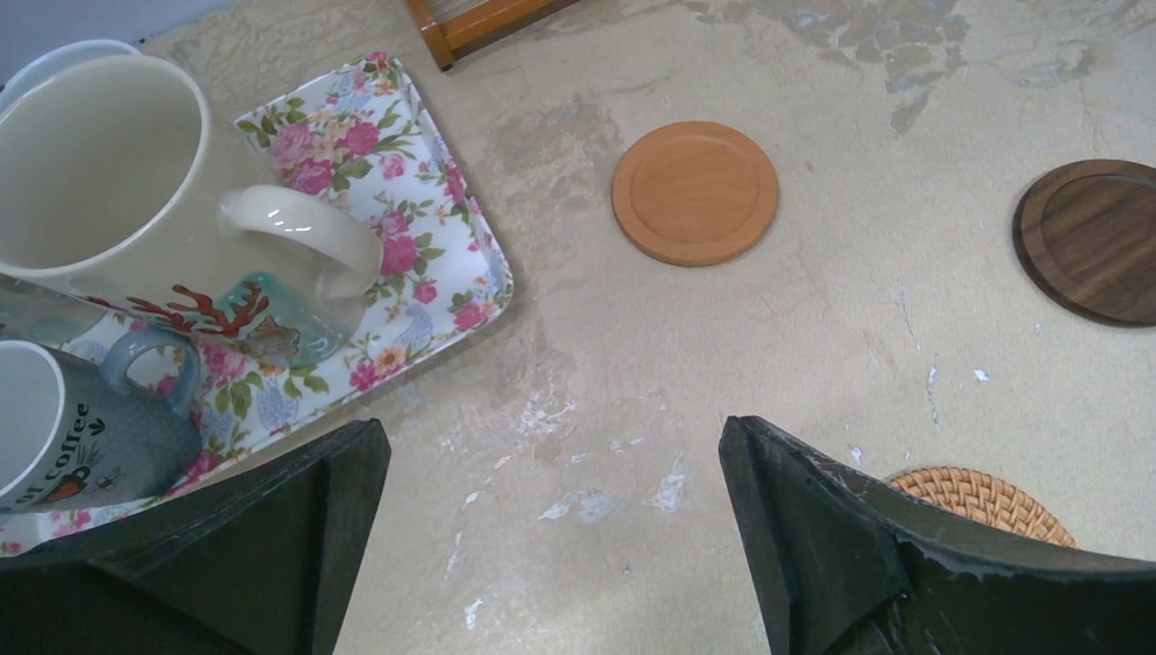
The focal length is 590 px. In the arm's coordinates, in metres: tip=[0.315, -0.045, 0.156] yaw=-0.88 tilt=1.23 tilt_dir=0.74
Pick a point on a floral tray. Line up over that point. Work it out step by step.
Floral tray: at (346, 137)
Spot straight below the gripper: (614, 499)
Error right in the picture ~ -0.165 m
Error up in the picture ~ 0.222 m
Picture right, in the arm's axes = (cos(yaw), sin(yaw)) = (cos(-0.88), sin(-0.88)) = (0.637, -0.771)
Picture up, in the arm's axes = (-sin(yaw), cos(yaw)) = (0.771, 0.637)
Move = error right * picture right + error up * picture up = -0.165 * (0.637, -0.771) + 0.222 * (0.771, 0.637) = (0.066, 0.269) m
Goal = tip + move = (0.315, -0.045) + (0.066, 0.269) = (0.381, 0.224) m
Length of the move = sqrt(0.066**2 + 0.269**2) = 0.277 m
Lined up before moving (within 0.02 m)? 0.277 >= 0.02, so no
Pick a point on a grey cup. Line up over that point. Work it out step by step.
Grey cup: at (98, 442)
Spot straight below the gripper: (614, 499)
Error right in the picture ~ -0.210 m
Error up in the picture ~ 0.017 m
Picture right, in the arm's axes = (cos(yaw), sin(yaw)) = (cos(-0.88), sin(-0.88)) = (0.637, -0.771)
Picture up, in the arm's axes = (-sin(yaw), cos(yaw)) = (0.771, 0.637)
Move = error right * picture right + error up * picture up = -0.210 * (0.637, -0.771) + 0.017 * (0.771, 0.637) = (-0.121, 0.173) m
Goal = tip + move = (0.315, -0.045) + (-0.121, 0.173) = (0.194, 0.128) m
Length of the move = sqrt((-0.121)**2 + 0.173**2) = 0.211 m
Lined up before moving (within 0.02 m)? 0.211 >= 0.02, so no
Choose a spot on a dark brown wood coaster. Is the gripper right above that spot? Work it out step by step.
Dark brown wood coaster: at (1085, 212)
Spot straight below the gripper: (614, 499)
Error right in the picture ~ 0.238 m
Error up in the picture ~ 0.131 m
Picture right, in the arm's axes = (cos(yaw), sin(yaw)) = (cos(-0.88), sin(-0.88)) = (0.637, -0.771)
Picture up, in the arm's axes = (-sin(yaw), cos(yaw)) = (0.771, 0.637)
Move = error right * picture right + error up * picture up = 0.238 * (0.637, -0.771) + 0.131 * (0.771, 0.637) = (0.253, -0.100) m
Goal = tip + move = (0.315, -0.045) + (0.253, -0.100) = (0.568, -0.145) m
Length of the move = sqrt(0.253**2 + (-0.100)**2) = 0.272 m
Lined up (within 0.02 m)? 0.272 >= 0.02, so no
